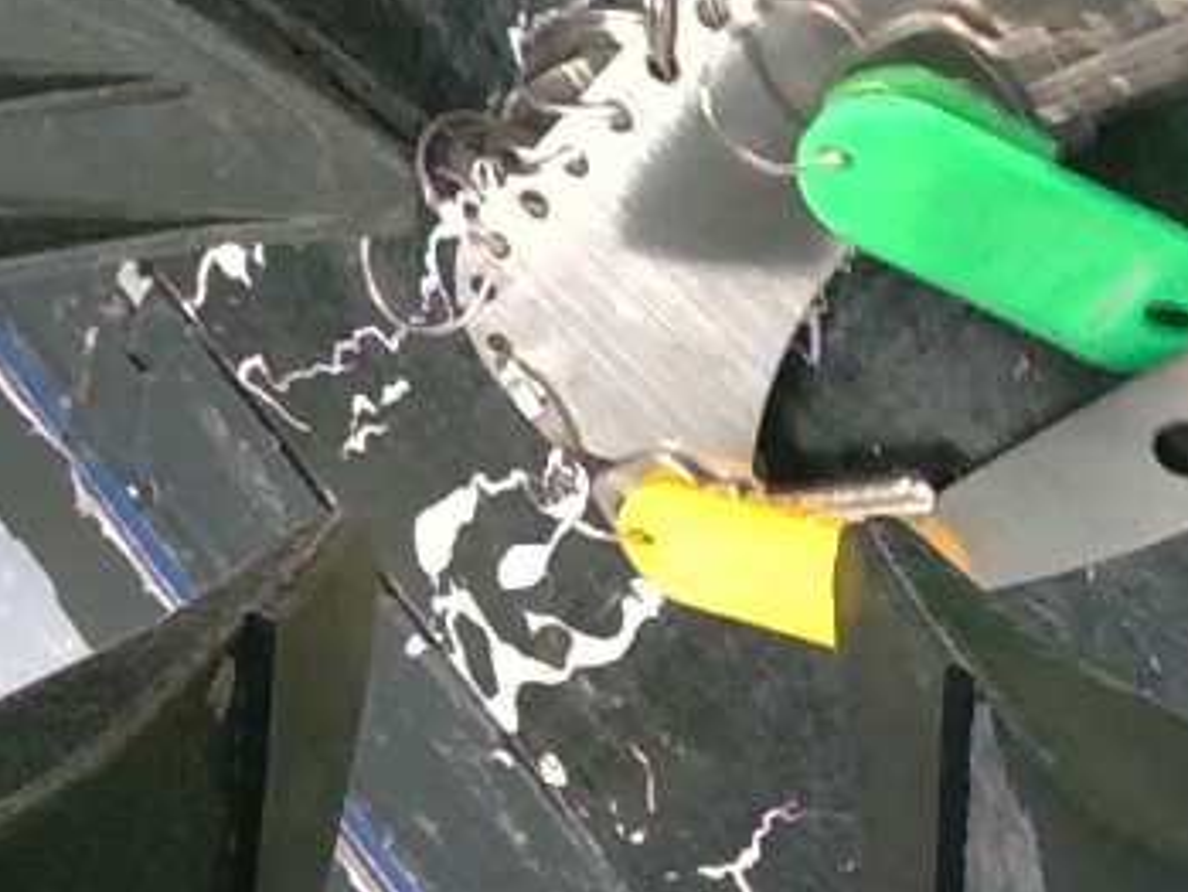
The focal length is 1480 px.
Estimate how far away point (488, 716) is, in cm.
27.5
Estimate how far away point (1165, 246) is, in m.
0.152
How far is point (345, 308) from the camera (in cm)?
25.2
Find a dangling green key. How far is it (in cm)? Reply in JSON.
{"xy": [937, 185], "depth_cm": 16.1}
